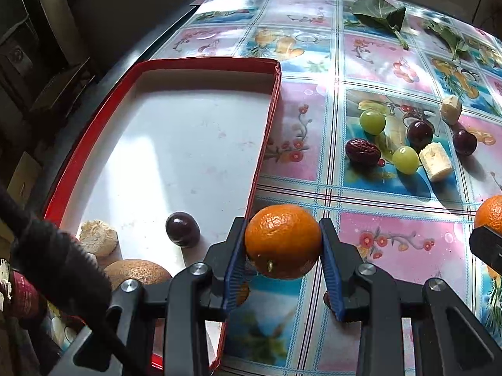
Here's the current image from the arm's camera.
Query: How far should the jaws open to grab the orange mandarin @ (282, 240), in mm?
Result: The orange mandarin @ (282, 240): about 34 mm.
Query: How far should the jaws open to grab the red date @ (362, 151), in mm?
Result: The red date @ (362, 151): about 22 mm.
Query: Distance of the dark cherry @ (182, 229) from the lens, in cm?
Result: Around 15.1 cm.
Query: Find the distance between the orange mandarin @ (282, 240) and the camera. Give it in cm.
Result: The camera is 9.5 cm from the orange mandarin @ (282, 240).
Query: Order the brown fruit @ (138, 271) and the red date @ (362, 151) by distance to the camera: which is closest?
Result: I'd say the brown fruit.
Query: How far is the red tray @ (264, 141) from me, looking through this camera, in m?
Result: Close to 0.183 m.
